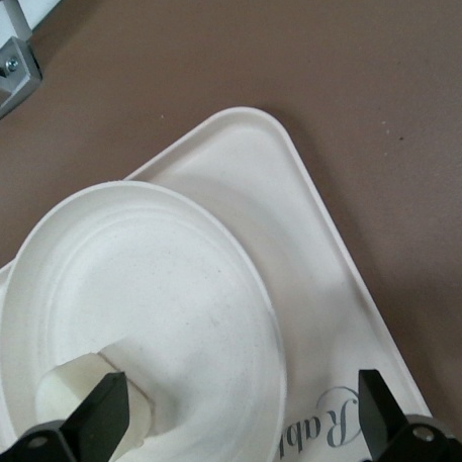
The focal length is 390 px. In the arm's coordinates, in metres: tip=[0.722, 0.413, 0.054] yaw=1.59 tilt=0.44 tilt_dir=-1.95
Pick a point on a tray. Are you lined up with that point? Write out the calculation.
Tray: at (239, 165)
Spot straight below the gripper: (283, 351)
Offset right in the picture ≈ -0.025 m
Offset up in the picture ≈ 0.102 m
Picture right, in the arm's axes = (cos(yaw), sin(yaw)) = (cos(1.59), sin(1.59)) = (-0.019, 1.000)
Picture up, in the arm's axes = (-sin(yaw), cos(yaw)) = (-1.000, -0.019)
Move = offset right * picture right + offset up * picture up = -0.025 * (-0.019, 1.000) + 0.102 * (-1.000, -0.019) = (-0.102, -0.027) m
New position = tip + move = (0.722, 0.413) + (-0.102, -0.027) = (0.620, 0.386) m
Distance to move = sqrt((-0.102)^2 + (-0.027)^2) = 0.106 m
Lined up (within 0.02 m)? 0.106 >= 0.02, so no
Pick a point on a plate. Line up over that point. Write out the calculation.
Plate: at (128, 273)
Spot straight below the gripper: (283, 351)
Offset right in the picture ≈ -0.100 m
Offset up in the picture ≈ 0.042 m
Picture right, in the arm's axes = (cos(yaw), sin(yaw)) = (cos(1.59), sin(1.59)) = (-0.019, 1.000)
Picture up, in the arm's axes = (-sin(yaw), cos(yaw)) = (-1.000, -0.019)
Move = offset right * picture right + offset up * picture up = -0.100 * (-0.019, 1.000) + 0.042 * (-1.000, -0.019) = (-0.040, -0.101) m
New position = tip + move = (0.722, 0.413) + (-0.040, -0.101) = (0.682, 0.312) m
Distance to move = sqrt((-0.040)^2 + (-0.101)^2) = 0.109 m
Lined up before moving (within 0.02 m)? 0.109 >= 0.02, so no
